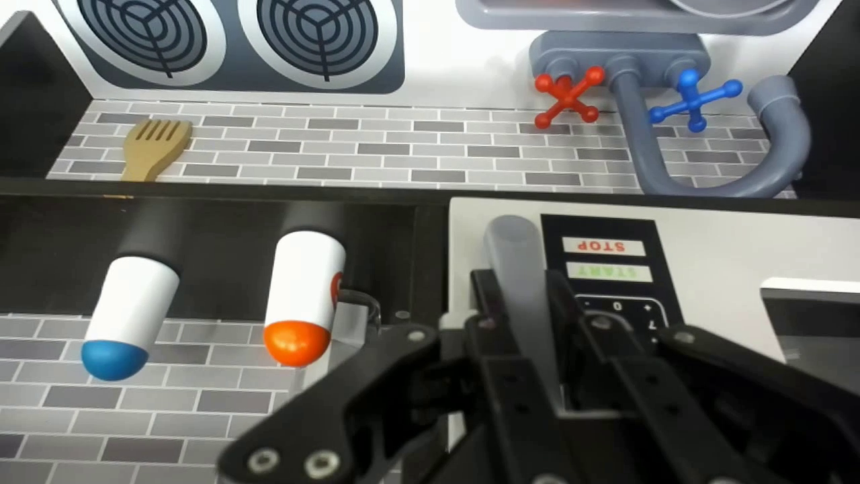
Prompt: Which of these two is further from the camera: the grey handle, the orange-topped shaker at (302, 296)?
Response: The orange-topped shaker.

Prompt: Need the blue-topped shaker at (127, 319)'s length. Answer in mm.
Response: Around 60 millimetres.

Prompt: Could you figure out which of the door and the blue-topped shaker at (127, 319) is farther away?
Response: The blue-topped shaker.

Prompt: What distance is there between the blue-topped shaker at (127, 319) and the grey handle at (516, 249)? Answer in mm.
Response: Around 185 millimetres.

